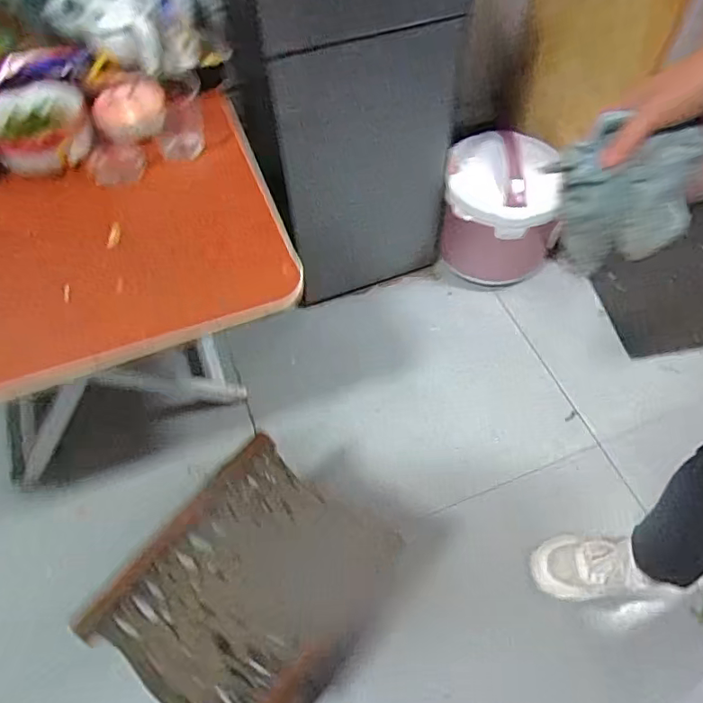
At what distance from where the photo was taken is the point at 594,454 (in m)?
0.94

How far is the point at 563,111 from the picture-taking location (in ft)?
3.46

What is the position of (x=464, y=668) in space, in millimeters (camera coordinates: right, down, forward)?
(171, 477, 766)

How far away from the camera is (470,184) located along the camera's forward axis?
3.303ft

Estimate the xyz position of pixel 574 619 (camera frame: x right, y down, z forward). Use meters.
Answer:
(0.355, 0.426, 0.803)

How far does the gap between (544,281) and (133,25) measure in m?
0.88

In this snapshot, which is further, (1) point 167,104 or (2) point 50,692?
(2) point 50,692

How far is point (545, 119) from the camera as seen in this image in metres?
1.13

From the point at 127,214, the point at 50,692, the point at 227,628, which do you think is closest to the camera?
the point at 227,628

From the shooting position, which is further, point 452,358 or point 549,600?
point 452,358

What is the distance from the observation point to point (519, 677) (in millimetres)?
759

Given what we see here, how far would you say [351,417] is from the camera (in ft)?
3.35

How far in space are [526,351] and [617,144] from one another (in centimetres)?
71.2

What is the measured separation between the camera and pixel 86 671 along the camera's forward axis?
83.0 centimetres

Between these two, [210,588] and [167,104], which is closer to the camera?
[210,588]

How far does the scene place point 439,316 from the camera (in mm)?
1144

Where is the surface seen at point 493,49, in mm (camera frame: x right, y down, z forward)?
(292, -614, 1087)

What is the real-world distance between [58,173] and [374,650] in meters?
0.80

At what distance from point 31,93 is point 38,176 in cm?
11.3

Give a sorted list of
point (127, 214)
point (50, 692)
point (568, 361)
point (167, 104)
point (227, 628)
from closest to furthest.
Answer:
point (227, 628), point (127, 214), point (167, 104), point (50, 692), point (568, 361)

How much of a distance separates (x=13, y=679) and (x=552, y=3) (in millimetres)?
1509

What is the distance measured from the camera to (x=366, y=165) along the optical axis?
3.610 ft

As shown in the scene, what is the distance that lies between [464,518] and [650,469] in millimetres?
343
